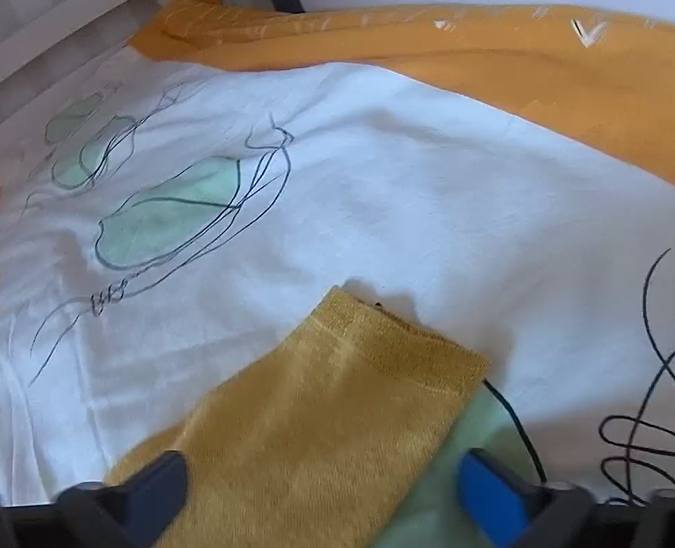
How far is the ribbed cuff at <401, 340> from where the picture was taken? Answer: around 17 centimetres
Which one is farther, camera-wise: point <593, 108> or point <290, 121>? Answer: point <290, 121>
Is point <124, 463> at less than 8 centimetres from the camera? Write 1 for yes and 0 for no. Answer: 0
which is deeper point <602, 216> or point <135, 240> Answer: point <135, 240>
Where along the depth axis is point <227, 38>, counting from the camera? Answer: around 58 centimetres
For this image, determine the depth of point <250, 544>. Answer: around 12 centimetres
